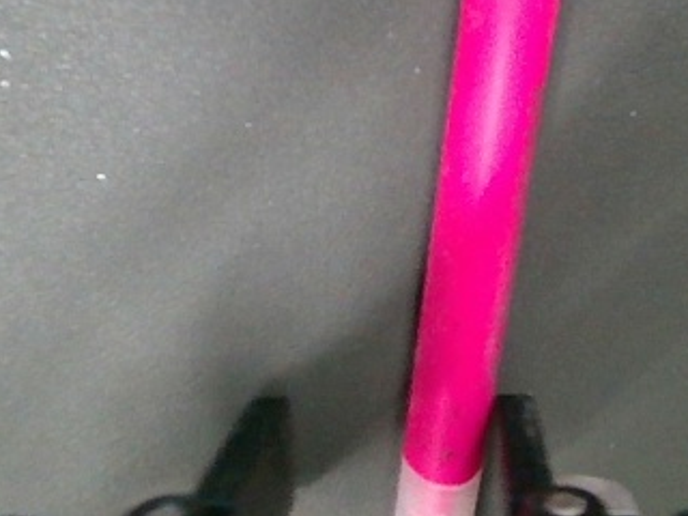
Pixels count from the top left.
Compute the depth of the point at <390, 72> in camera coordinates.
A. 7.0 cm B. 28.5 cm C. 14.2 cm D. 57.2 cm
C. 14.2 cm
Tell me how far into the scene the point at <654, 489> sits, measured from the camera.
A. 9.2 cm B. 32.2 cm C. 4.9 cm D. 17.2 cm
D. 17.2 cm
the point at <450, 179> or the point at <639, 463> nearer to camera
A. the point at <639, 463> B. the point at <450, 179>
B. the point at <450, 179>
Is distance camera to the point at <102, 278> smaller than 20 cm?
A. No B. Yes
B. Yes
